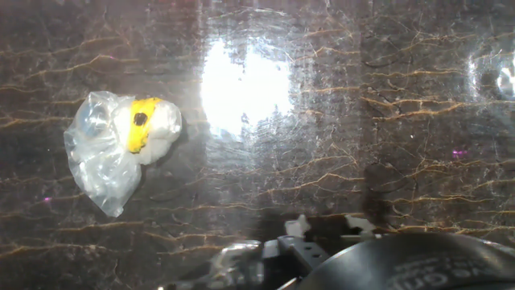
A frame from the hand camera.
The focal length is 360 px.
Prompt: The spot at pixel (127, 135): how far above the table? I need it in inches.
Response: 2.4

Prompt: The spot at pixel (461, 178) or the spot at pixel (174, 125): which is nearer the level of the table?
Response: spot at pixel (461, 178)

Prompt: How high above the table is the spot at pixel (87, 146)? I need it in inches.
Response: 1.4

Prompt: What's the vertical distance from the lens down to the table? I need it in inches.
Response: 16.6

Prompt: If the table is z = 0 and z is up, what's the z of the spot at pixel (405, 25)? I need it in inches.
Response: 0.0

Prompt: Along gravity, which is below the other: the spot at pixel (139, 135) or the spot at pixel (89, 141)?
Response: spot at pixel (89, 141)

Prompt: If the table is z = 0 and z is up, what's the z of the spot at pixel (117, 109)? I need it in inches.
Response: 1.7

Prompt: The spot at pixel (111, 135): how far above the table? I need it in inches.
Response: 1.8

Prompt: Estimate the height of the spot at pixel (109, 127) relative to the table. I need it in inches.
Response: 1.8

